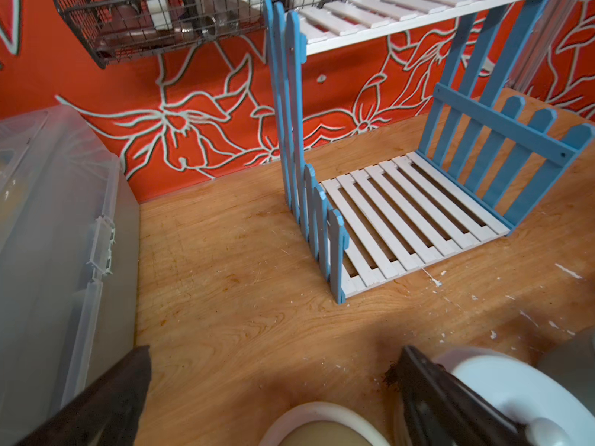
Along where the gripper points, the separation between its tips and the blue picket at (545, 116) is 10 in.
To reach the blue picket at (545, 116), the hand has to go right.
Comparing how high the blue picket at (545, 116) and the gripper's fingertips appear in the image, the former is higher.
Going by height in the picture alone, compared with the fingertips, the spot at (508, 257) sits higher.
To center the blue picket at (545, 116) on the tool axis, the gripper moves 13 in to the right and 2 in up.
